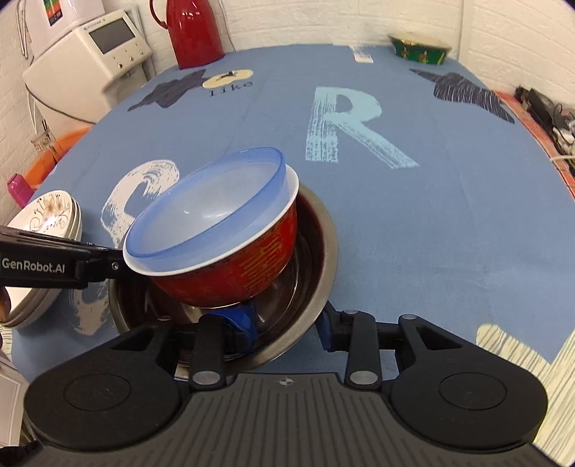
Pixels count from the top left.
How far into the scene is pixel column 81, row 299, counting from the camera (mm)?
188 mm
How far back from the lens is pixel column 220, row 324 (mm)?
91 mm
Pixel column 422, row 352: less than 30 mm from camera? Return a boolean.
false
